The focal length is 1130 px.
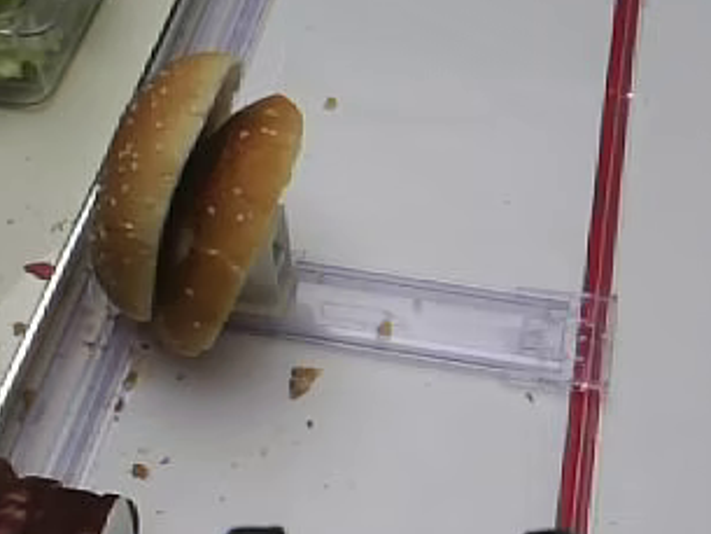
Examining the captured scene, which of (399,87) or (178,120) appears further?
(399,87)

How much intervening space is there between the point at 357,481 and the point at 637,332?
116 millimetres

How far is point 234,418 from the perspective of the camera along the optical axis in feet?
1.269

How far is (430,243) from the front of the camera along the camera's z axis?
0.432 meters

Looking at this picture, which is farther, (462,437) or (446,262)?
(446,262)

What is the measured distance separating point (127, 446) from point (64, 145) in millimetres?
142

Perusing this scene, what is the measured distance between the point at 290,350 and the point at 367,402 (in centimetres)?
3.5

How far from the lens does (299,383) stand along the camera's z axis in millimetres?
395

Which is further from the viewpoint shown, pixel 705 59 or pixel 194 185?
pixel 705 59

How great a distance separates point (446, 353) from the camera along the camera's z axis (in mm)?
401

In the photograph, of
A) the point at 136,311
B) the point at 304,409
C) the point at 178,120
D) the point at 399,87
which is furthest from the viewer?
the point at 399,87

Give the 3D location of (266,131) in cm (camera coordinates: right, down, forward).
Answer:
(-2.7, -4.1, 35.0)

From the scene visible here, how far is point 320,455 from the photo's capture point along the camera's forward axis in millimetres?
377

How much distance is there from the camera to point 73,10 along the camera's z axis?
48.8cm

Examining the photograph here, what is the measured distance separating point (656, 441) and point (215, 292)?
156 mm

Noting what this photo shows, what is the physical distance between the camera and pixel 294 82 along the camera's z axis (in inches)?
19.16

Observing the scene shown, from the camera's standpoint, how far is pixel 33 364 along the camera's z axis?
38.9cm

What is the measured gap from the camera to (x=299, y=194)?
1.469ft

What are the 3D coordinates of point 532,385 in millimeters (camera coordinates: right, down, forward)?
(62, 41, 392)

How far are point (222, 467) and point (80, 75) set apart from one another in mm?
199

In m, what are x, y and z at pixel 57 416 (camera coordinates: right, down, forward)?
(-0.100, 0.050, 0.387)

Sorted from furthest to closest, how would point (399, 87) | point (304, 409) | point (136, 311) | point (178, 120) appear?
1. point (399, 87)
2. point (304, 409)
3. point (136, 311)
4. point (178, 120)

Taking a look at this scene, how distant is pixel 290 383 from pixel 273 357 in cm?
1.2
